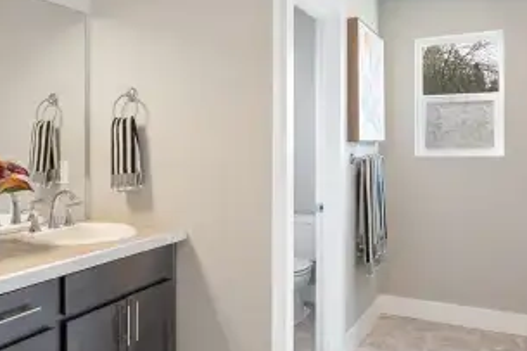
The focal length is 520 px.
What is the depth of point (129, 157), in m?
2.414
